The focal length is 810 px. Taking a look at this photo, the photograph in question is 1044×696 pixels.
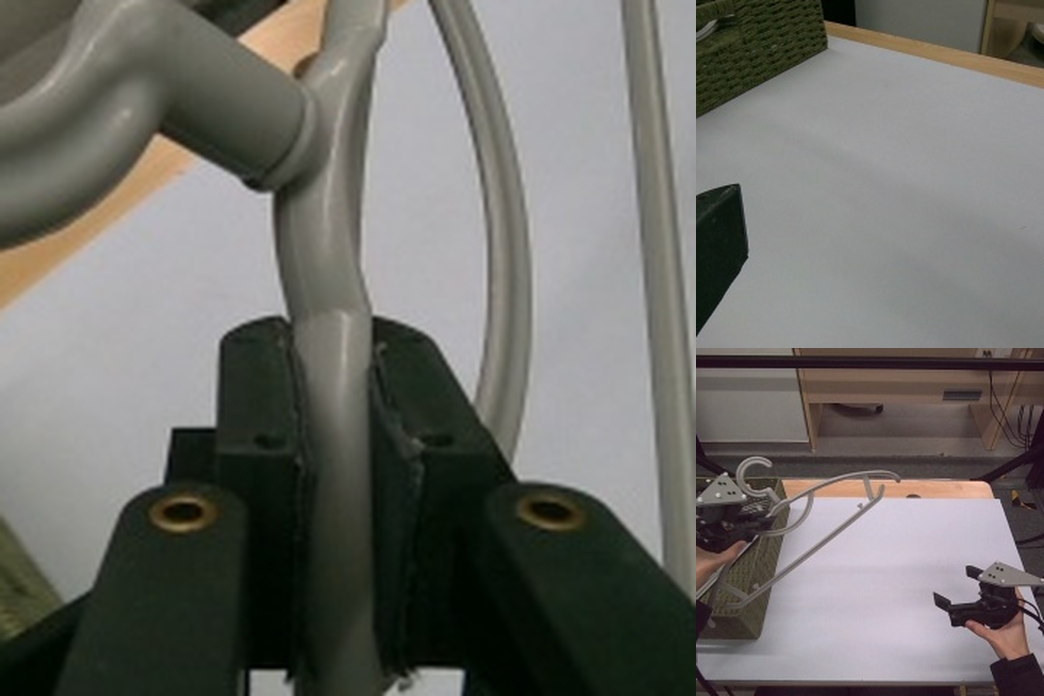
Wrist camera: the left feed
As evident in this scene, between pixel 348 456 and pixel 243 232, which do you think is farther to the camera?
pixel 243 232

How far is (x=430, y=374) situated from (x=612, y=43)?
51.4 centimetres

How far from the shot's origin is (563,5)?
0.562 meters

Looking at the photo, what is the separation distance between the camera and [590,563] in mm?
67

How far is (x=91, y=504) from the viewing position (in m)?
0.381

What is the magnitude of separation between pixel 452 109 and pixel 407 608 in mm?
470

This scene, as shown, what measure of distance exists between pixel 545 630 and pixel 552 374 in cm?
35.6

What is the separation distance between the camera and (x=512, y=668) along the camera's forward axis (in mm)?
71

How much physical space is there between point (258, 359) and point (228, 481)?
0.020 meters

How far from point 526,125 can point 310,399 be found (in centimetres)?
44.8

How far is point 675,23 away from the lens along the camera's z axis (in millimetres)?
539

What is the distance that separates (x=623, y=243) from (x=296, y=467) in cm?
40.5

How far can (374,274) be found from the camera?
448 mm

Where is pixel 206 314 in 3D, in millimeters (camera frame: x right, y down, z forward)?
(-79, -18, 440)

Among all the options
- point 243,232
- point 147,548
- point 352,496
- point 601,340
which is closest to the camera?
point 147,548

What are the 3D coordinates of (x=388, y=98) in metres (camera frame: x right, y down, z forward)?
(0.025, -0.161, 0.526)

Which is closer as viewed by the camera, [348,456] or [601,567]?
[601,567]

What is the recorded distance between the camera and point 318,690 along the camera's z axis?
0.087 metres

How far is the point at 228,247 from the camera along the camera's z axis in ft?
1.529

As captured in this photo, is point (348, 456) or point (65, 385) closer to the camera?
point (348, 456)

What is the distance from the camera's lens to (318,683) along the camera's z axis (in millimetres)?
87

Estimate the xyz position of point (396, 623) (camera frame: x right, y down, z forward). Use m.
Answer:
(0.005, 0.028, 0.083)

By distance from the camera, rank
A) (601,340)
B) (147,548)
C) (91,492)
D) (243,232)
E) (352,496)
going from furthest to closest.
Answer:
(243,232)
(601,340)
(91,492)
(352,496)
(147,548)
